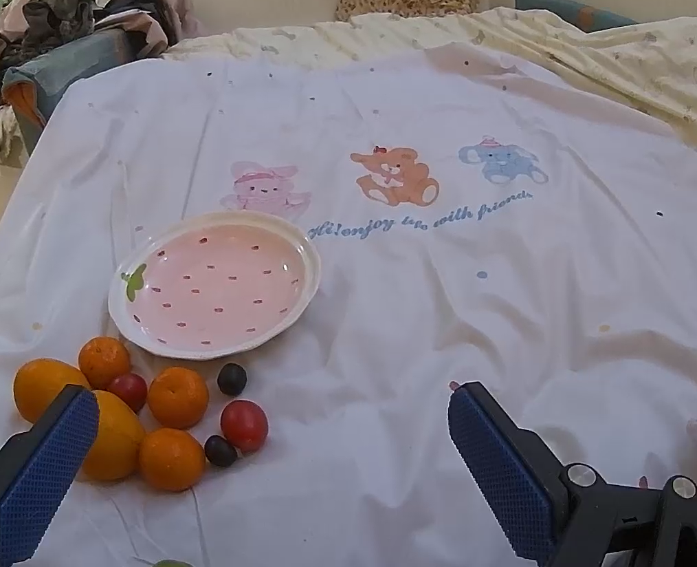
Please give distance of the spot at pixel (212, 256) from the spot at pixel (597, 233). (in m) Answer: 0.420 m
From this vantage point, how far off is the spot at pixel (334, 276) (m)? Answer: 0.397 m
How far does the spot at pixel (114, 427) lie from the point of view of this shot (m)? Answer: 0.228 m
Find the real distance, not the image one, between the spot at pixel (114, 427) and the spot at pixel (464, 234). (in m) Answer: 0.368 m
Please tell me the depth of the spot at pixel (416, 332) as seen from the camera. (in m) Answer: 0.344 m
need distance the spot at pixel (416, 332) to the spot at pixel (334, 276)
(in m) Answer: 0.098 m
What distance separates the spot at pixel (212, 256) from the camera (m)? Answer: 0.427 m
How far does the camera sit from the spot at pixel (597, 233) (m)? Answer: 0.408 m
